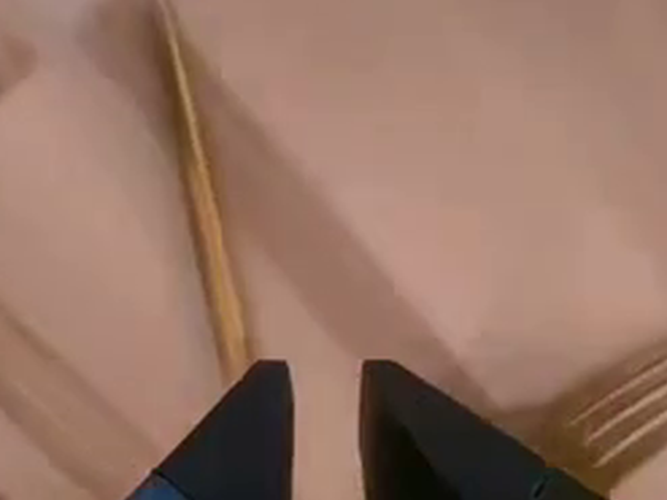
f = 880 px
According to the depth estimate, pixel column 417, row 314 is 0.192 m from the camera.
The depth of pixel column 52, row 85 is 0.174 m.
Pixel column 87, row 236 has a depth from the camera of 0.189 m.
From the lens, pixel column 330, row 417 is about 0.205 m away.
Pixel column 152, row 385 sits 0.204 m from the camera.
